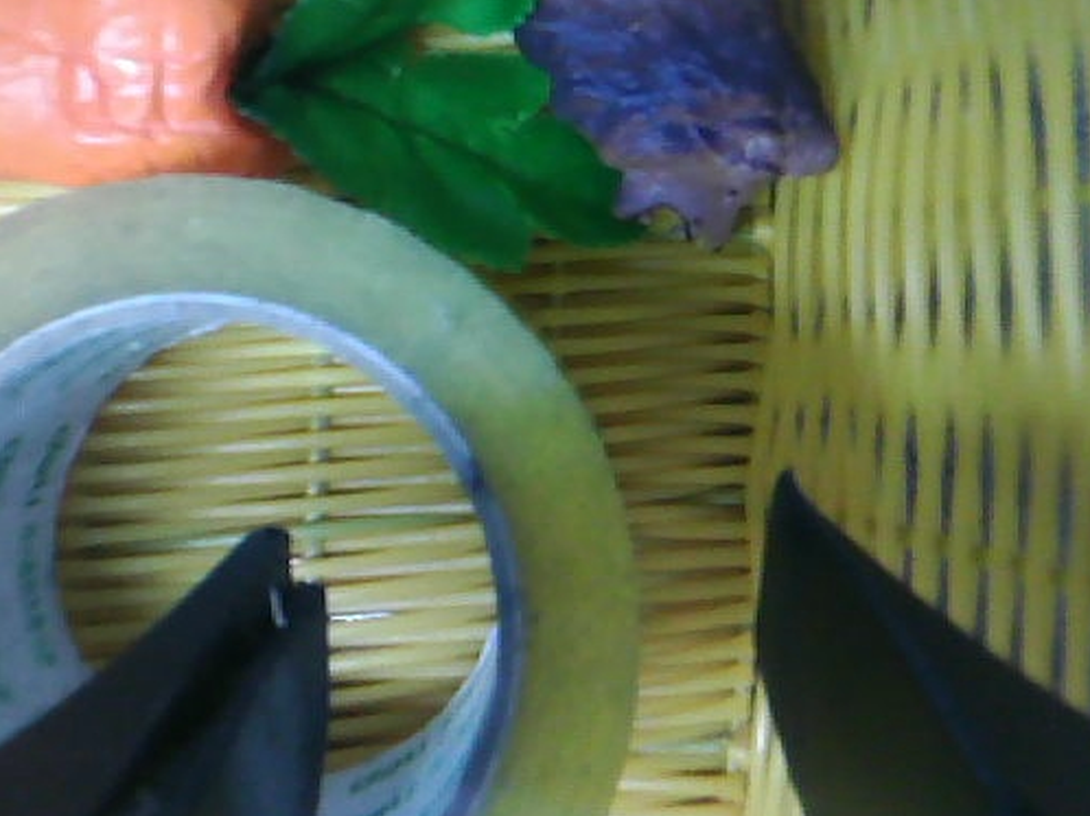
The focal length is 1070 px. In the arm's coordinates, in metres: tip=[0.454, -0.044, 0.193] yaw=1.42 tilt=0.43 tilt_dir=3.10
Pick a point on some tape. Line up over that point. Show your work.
Tape: pixel (565, 528)
Spot straight below the gripper: (546, 576)
Offset right in the image ≈ 0.003 m
Offset up in the image ≈ 0.006 m
Image right, in the arm's axes = (cos(yaw), sin(yaw)) = (cos(1.42), sin(1.42)) = (0.150, 0.989)
Image up, in the arm's axes = (-sin(yaw), cos(yaw)) = (-0.989, 0.150)
Move = offset right × image right + offset up × image up = 0.003 × (0.150, 0.989) + 0.006 × (-0.989, 0.150) = (-0.005, 0.004) m
Target = tip + move = (0.454, -0.044) + (-0.005, 0.004) = (0.449, -0.040) m
Length of the move = √((-0.005)² + 0.004²) = 0.006 m
Already lined up (within 0.02 m)? 0.006 < 0.02, so yes
